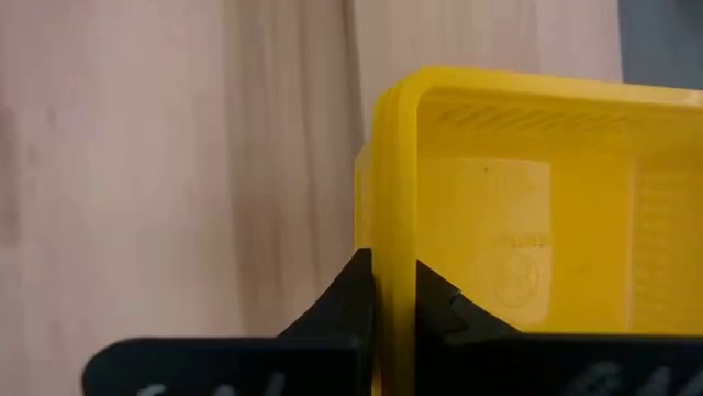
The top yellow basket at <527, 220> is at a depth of 146 mm.
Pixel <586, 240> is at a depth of 152 mm.
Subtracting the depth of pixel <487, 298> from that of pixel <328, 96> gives 100 mm.
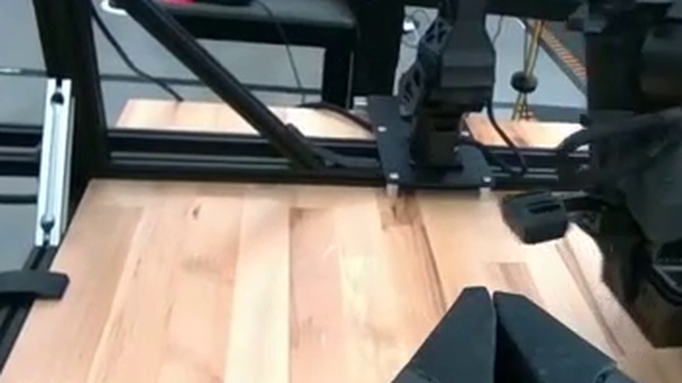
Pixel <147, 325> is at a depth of 514 mm.
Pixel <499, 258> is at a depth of 612 mm.
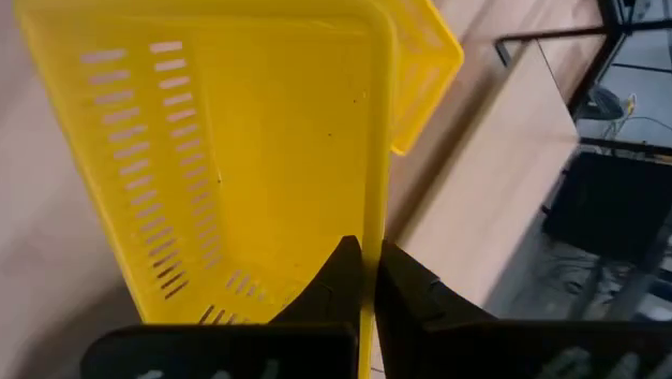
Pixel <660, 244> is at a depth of 1873 mm.
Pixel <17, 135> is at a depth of 208 mm.
